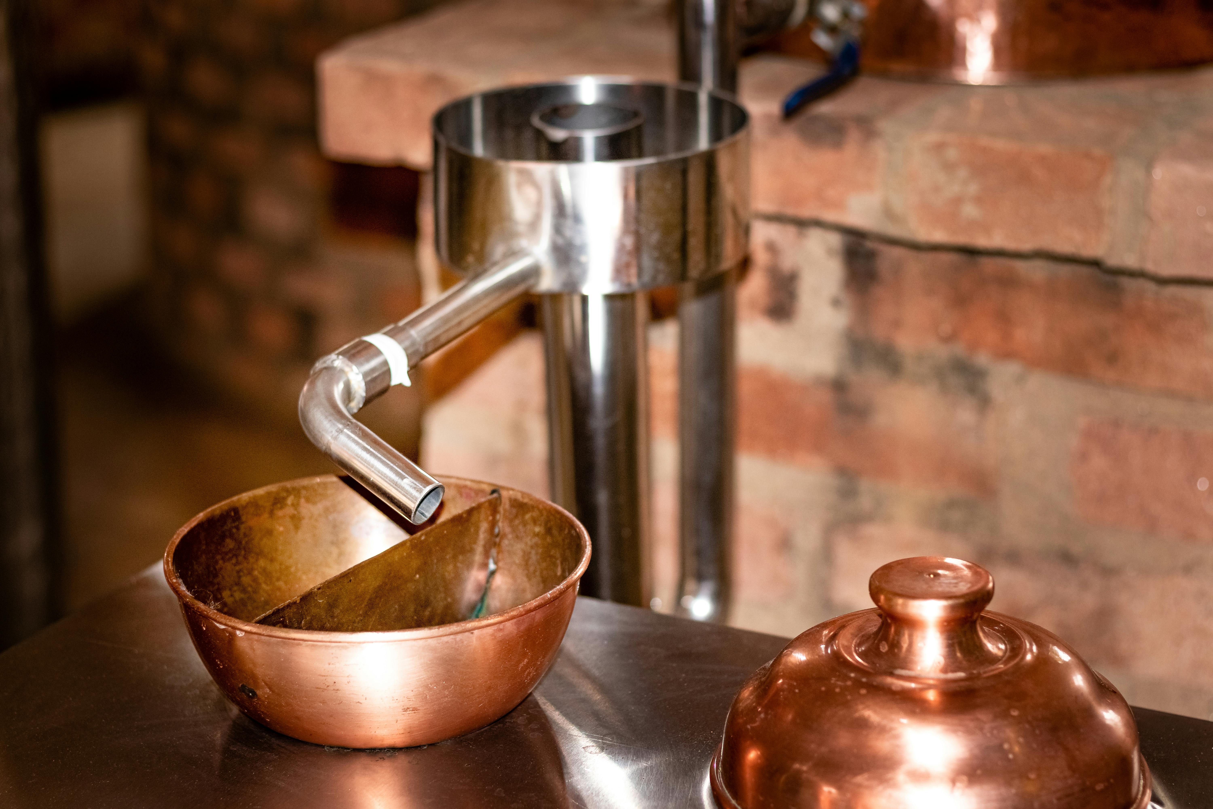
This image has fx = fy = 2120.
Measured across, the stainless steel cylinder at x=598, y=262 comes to 0.183 metres.
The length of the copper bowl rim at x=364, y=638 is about 0.197 metres.
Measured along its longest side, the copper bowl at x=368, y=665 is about 0.190 metres.
